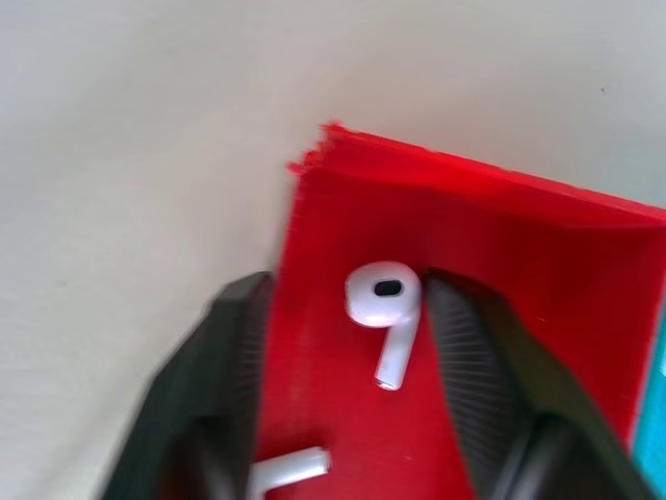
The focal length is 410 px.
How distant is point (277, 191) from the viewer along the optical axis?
0.101m

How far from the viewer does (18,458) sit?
4.13 inches

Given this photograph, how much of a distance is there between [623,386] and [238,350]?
7.7 cm

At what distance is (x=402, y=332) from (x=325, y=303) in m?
0.021

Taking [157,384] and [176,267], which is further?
[176,267]

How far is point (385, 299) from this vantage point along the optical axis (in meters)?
0.097

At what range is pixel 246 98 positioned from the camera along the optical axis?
0.335ft

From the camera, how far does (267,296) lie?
9.7 cm

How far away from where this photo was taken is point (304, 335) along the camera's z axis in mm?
106

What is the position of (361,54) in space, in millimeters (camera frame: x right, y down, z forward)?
(9, -49, 104)

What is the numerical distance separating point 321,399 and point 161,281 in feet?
0.167

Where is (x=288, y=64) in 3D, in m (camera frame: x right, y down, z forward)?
(-0.010, -0.047, 0.103)

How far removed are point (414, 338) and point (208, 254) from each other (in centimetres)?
5.6

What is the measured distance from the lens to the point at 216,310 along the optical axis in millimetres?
81

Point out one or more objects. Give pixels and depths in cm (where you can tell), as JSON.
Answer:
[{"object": "red tray", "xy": [519, 271]}, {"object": "earbuds", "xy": [386, 303], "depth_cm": 9.8}]

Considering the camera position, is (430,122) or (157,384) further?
(430,122)

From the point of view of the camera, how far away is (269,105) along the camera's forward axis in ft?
0.335
